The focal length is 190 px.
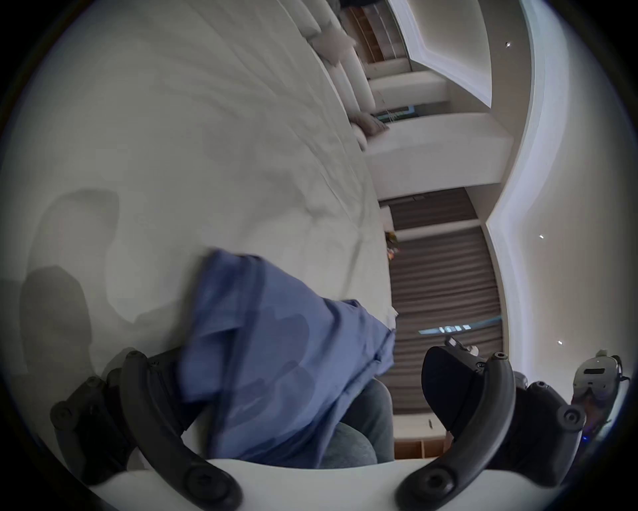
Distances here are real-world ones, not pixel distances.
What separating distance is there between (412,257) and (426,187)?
1520mm

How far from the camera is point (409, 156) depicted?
1.75m

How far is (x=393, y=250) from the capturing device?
2.37 metres

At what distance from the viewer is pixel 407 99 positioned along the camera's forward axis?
2.54 m

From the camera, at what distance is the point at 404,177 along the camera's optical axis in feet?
6.72

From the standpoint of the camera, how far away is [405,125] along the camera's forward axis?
1758mm

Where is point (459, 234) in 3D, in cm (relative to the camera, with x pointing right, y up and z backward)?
(268.2, 41.3, -296.8)

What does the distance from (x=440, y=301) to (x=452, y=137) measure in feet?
8.38

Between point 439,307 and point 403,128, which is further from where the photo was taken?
point 439,307

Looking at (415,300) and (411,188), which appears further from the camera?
(415,300)

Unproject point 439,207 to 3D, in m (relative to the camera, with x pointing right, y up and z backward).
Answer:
(2.484, 1.008, -3.314)

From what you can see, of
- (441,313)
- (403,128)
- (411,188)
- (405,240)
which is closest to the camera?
(403,128)

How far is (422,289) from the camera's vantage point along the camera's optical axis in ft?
9.89

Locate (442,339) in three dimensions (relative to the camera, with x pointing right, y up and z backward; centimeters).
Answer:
(204.5, -139.1, -251.4)

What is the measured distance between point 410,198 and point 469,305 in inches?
97.00

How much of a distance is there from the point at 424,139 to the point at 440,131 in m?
0.26

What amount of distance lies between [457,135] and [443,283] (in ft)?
7.89

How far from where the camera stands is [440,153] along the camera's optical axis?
1626 millimetres

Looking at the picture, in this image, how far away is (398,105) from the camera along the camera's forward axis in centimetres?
268.9

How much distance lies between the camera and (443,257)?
3.00 m

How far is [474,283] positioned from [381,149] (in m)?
2.74

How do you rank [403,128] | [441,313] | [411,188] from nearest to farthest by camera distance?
[403,128] → [411,188] → [441,313]

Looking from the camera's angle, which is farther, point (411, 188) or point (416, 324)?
point (416, 324)
